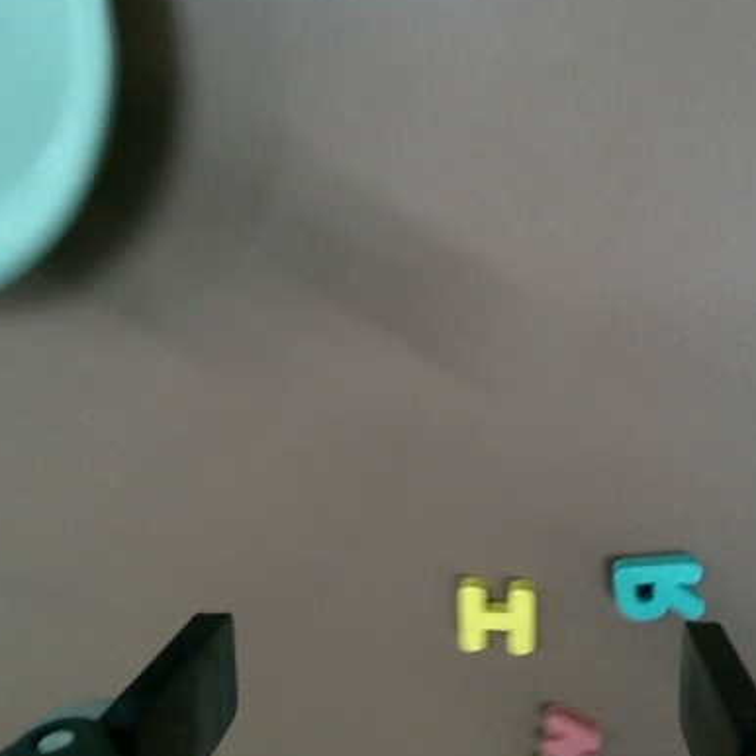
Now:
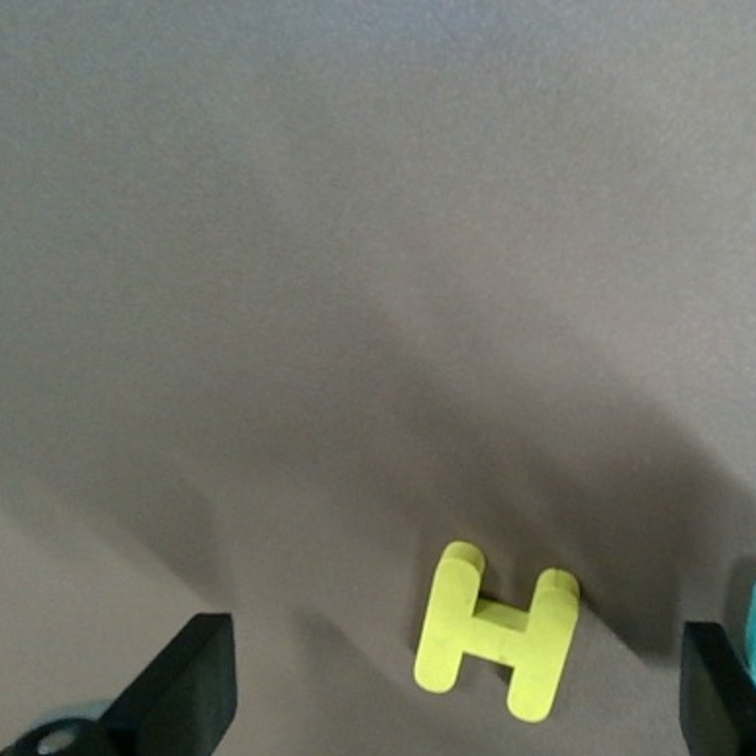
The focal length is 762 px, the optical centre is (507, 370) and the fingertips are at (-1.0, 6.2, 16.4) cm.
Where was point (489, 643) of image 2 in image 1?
[494, 622]
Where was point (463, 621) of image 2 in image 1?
[479, 615]
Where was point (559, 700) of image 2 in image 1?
[537, 642]
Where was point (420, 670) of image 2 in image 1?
[460, 642]
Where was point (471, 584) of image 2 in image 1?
[479, 597]
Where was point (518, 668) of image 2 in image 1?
[510, 631]
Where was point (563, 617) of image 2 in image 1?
[527, 602]
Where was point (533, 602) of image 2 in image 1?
[512, 597]
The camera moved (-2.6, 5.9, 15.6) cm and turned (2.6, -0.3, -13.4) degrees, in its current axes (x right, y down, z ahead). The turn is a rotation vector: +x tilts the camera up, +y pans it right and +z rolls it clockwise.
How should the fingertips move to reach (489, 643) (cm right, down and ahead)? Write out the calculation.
Same point in image 1: (494, 622)
Lens distortion: small
Without the rotation = (494, 622) rotated by (-2.6, 0.3, 13.4) degrees = (435, 651)
Shift in x = 435 - 489 = -54 px
Pixels from centre = 435 - 507 = -72 px
Depth = (focal length × move right - pixels from centre × move ahead) / shift = (762 × (-2.6) - (-72) × 15.6) / (-54) = (-1981.2 - (-1123.2)) / (-54) = -858 / (-54) = 15.9 cm
Right of the camera = (x - centre x) × depth / focal length = (489 - 507) × 15.9 / 762 = -0.4 cm
Down from the camera = (y - centre y) × depth / focal length = (643 - 370) × 15.9 / 762 = 5.7 cm
From the fingertips = (right, down, depth) - fingertips = (-0.4, 5.7, 15.9) - (-1.0, 6.2, 16.4) = (0.6, -0.5, -0.5) cm
Between the fingers? yes
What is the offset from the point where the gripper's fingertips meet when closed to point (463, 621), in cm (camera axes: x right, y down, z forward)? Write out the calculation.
Same point in image 1: (479, 615)
Lens distortion: too large to triangulate
Estimated depth ≈ 15.4 cm
Right of the camera = (x - centre x) × depth / focal length = (463 - 507) × 15.4 / 762 = -0.9 cm
Down from the camera = (y - centre y) × depth / focal length = (621 - 370) × 15.4 / 762 = 5.1 cm
From the fingertips = (right, down, depth) - fingertips = (-0.9, 5.1, 15.4) - (-1.0, 6.2, 16.4) = (0.1, -1.1, -1.0) cm
Between the fingers? maybe
